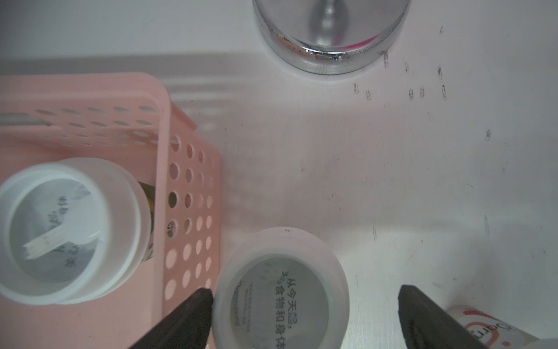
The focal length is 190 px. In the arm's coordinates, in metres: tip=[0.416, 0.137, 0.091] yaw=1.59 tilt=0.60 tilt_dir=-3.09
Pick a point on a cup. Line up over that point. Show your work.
Cup: at (281, 290)
Going straight down, the gripper lands at: (301, 293)
Gap right in the image ~ -0.010 m
Gap up in the image ~ 0.001 m
Image right, in the arm's axes = (cos(yaw), sin(yaw)) = (cos(1.59), sin(1.59)) = (-0.019, 1.000)
Image up, in the arm's axes = (-sin(yaw), cos(yaw)) = (-1.000, -0.019)
Move = gap right * image right + gap up * image up = -0.010 * (-0.019, 1.000) + 0.001 * (-1.000, -0.019) = (-0.001, -0.010) m
New position = tip + move = (0.416, 0.137) + (-0.001, -0.010) = (0.415, 0.127) m
Length of the move = sqrt((-0.001)**2 + (-0.010)**2) = 0.010 m
Lined up already (within 0.02 m)? 0.010 < 0.02, so yes
